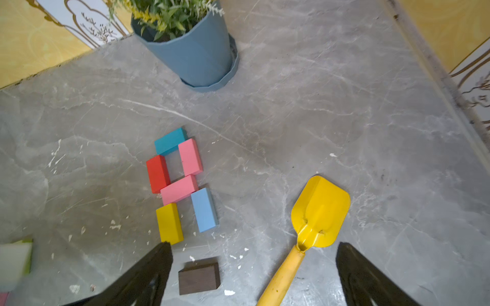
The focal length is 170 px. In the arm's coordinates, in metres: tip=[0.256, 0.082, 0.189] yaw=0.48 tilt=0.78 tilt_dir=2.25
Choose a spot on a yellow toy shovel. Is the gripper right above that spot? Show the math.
Yellow toy shovel: at (319, 211)
Going straight down, the gripper lands at: (274, 225)
Error right in the picture ≈ 0.065 m
Error up in the picture ≈ 0.019 m
Picture right, in the arm's axes = (cos(yaw), sin(yaw)) = (cos(0.48), sin(0.48)) = (0.887, 0.462)
Picture up, in the arm's axes = (-sin(yaw), cos(yaw)) = (-0.462, 0.887)
Move = error right * picture right + error up * picture up = 0.065 * (0.887, 0.462) + 0.019 * (-0.462, 0.887) = (0.049, 0.047) m
New position = tip + move = (0.256, 0.082) + (0.049, 0.047) = (0.305, 0.129) m
Length of the move = sqrt(0.049^2 + 0.047^2) = 0.068 m
Lined up (within 0.02 m)? 0.068 >= 0.02, so no
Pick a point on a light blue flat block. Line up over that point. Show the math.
Light blue flat block: at (204, 209)
Going straight down, the gripper lands at: (274, 225)
Error right in the picture ≈ -0.111 m
Error up in the picture ≈ 0.022 m
Picture right, in the arm's axes = (cos(yaw), sin(yaw)) = (cos(0.48), sin(0.48)) = (0.887, 0.462)
Picture up, in the arm's axes = (-sin(yaw), cos(yaw)) = (-0.462, 0.887)
Move = error right * picture right + error up * picture up = -0.111 * (0.887, 0.462) + 0.022 * (-0.462, 0.887) = (-0.109, -0.032) m
New position = tip + move = (0.256, 0.082) + (-0.109, -0.032) = (0.147, 0.050) m
Length of the move = sqrt((-0.109)^2 + (-0.032)^2) = 0.114 m
Lined up to begin with (within 0.02 m)? 0.114 >= 0.02, so no
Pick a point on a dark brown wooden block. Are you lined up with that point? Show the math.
Dark brown wooden block: at (199, 275)
Going straight down, the gripper lands at: (274, 225)
Error right in the picture ≈ -0.114 m
Error up in the picture ≈ -0.068 m
Picture right, in the arm's axes = (cos(yaw), sin(yaw)) = (cos(0.48), sin(0.48)) = (0.887, 0.462)
Picture up, in the arm's axes = (-sin(yaw), cos(yaw)) = (-0.462, 0.887)
Move = error right * picture right + error up * picture up = -0.114 * (0.887, 0.462) + (-0.068) * (-0.462, 0.887) = (-0.070, -0.113) m
New position = tip + move = (0.256, 0.082) + (-0.070, -0.113) = (0.186, -0.031) m
Length of the move = sqrt((-0.070)^2 + (-0.113)^2) = 0.133 m
Lined up (within 0.02 m)? 0.133 >= 0.02, so no
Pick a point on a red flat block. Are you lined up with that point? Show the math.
Red flat block: at (158, 173)
Going straight down, the gripper lands at: (274, 225)
Error right in the picture ≈ -0.206 m
Error up in the picture ≈ 0.079 m
Picture right, in the arm's axes = (cos(yaw), sin(yaw)) = (cos(0.48), sin(0.48)) = (0.887, 0.462)
Picture up, in the arm's axes = (-sin(yaw), cos(yaw)) = (-0.462, 0.887)
Move = error right * picture right + error up * picture up = -0.206 * (0.887, 0.462) + 0.079 * (-0.462, 0.887) = (-0.219, -0.025) m
New position = tip + move = (0.256, 0.082) + (-0.219, -0.025) = (0.037, 0.057) m
Length of the move = sqrt((-0.219)^2 + (-0.025)^2) = 0.220 m
Lined up (within 0.02 m)? 0.220 >= 0.02, so no
